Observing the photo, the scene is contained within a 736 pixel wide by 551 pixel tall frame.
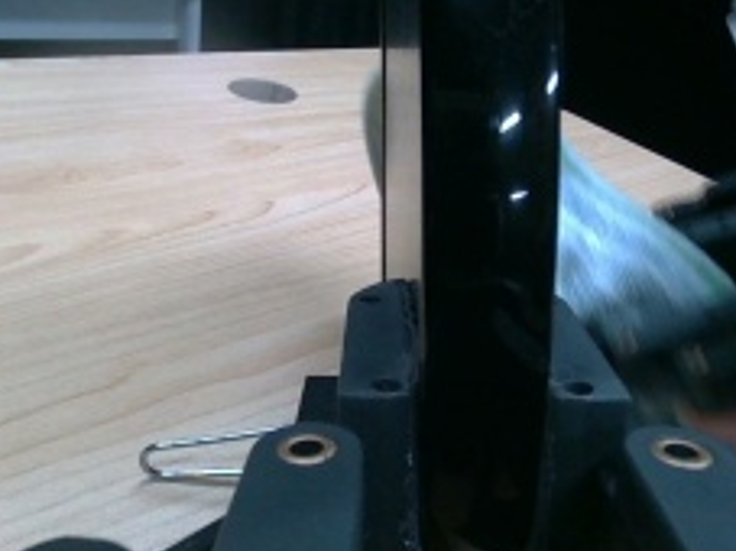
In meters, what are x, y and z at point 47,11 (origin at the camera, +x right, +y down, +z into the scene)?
(-0.748, -0.616, 1.665)

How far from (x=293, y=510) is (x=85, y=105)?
0.423m

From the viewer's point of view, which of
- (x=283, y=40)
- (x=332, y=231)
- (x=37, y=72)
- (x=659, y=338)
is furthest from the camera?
(x=283, y=40)

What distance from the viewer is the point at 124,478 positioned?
0.205 meters

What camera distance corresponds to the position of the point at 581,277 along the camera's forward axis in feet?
0.673

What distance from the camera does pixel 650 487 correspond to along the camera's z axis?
6.6 cm

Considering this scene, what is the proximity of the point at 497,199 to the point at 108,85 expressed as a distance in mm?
455

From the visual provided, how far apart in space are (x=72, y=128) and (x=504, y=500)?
1.280 feet

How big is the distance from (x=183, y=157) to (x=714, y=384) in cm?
30.4

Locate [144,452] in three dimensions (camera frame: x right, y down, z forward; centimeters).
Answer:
(-6.8, 5.4, 21.4)

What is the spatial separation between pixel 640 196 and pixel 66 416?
39.3 cm

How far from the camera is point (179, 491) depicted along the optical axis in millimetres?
205

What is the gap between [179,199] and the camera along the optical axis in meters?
0.355

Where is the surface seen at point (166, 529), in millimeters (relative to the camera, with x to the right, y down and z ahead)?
(-56, 71, 193)

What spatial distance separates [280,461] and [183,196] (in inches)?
12.04

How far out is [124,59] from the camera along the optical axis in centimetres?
51.4

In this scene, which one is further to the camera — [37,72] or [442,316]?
[37,72]

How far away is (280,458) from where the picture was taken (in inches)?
2.78

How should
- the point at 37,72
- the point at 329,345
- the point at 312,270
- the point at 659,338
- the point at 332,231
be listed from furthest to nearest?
the point at 37,72, the point at 332,231, the point at 312,270, the point at 329,345, the point at 659,338

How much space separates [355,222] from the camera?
36.8cm

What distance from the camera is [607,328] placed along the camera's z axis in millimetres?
202

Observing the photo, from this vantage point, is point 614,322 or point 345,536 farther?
point 614,322

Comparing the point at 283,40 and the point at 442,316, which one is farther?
the point at 283,40
